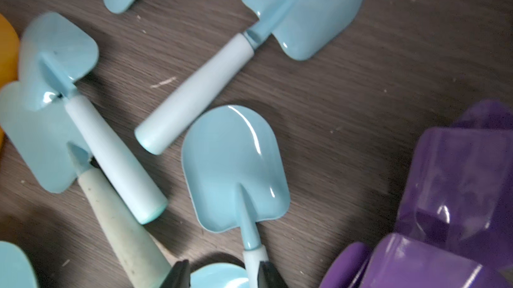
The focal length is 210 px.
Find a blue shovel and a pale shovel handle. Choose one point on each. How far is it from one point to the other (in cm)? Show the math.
Blue shovel: at (231, 155), depth ~ 16.2 cm
Pale shovel handle: at (145, 264), depth ~ 14.4 cm
Offset in the image plane ~ 9.1 cm
Depth offset = 16.2 - 14.4 = 1.8 cm
Distance = sqrt(offset in the image plane**2 + depth offset**2) = sqrt(9.1**2 + 1.8**2) = 9.3 cm
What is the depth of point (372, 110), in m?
0.153
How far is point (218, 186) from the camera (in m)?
0.164
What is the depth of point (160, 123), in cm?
15.0
